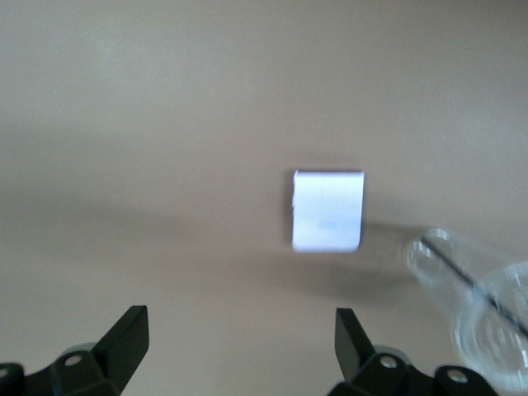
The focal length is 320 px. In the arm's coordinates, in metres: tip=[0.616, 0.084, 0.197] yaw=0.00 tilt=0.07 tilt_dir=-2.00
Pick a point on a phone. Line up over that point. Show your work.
Phone: pixel (328, 212)
Where the gripper would land: (260, 220)
Offset right in the image ≈ 0.074 m
Offset up in the image ≈ 0.011 m
Image right, in the arm's axes = (cos(yaw), sin(yaw)) = (cos(0.00), sin(0.00)) = (1.000, 0.000)
Image up, in the arm's axes = (-sin(yaw), cos(yaw)) = (0.000, 1.000)
Move = offset right · image right + offset up · image up = 0.074 · (1.000, 0.000) + 0.011 · (0.000, 1.000) = (0.074, 0.011) m
Goal = tip + move = (0.616, 0.084) + (0.074, 0.011) = (0.690, 0.095) m
Distance to move = √(0.074² + 0.011²) = 0.075 m
Lined up before moving (within 0.02 m)? 0.075 ≥ 0.02, so no
